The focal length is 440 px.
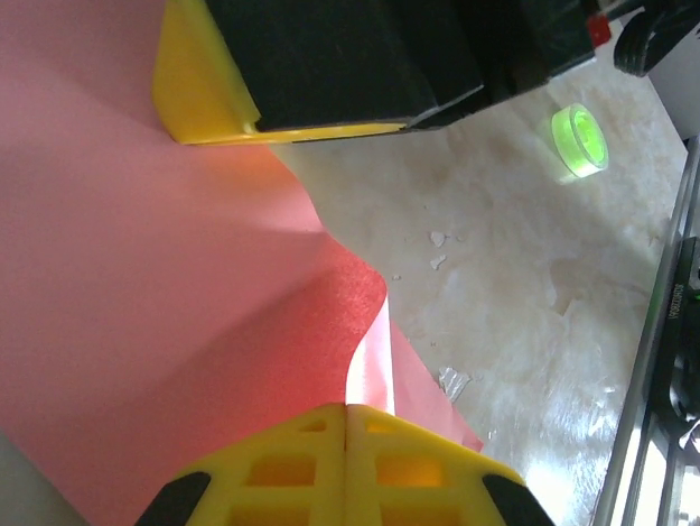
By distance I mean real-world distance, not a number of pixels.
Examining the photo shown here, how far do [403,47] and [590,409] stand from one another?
0.688 feet

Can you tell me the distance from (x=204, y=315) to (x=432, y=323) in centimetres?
8.8

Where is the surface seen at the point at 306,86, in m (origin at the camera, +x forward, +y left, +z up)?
(0.089, 0.009, 0.036)

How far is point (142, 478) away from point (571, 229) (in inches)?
9.89

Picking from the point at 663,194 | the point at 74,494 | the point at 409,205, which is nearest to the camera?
the point at 74,494

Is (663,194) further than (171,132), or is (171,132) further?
(663,194)

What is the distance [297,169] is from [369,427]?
0.307 ft

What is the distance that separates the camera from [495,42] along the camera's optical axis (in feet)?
0.285

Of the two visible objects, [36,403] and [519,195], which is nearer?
[36,403]

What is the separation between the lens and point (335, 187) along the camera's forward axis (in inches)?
6.16

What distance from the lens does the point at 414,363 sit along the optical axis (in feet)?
0.518

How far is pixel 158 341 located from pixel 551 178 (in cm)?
23.7

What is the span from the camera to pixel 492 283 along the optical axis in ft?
0.651

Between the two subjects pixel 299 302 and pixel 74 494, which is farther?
pixel 299 302

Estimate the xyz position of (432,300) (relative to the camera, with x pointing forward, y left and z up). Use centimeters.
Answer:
(17.2, -3.2, -1.4)

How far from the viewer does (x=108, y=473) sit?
95mm

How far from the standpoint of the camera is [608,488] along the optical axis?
213mm

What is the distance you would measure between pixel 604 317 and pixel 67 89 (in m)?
0.275

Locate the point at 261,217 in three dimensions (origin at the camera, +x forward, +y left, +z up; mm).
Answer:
(135, 27, 14)

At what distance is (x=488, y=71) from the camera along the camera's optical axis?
0.096m

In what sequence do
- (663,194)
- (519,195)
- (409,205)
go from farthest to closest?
(663,194) > (519,195) > (409,205)

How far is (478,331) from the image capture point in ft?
0.604

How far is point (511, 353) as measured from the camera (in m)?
0.194
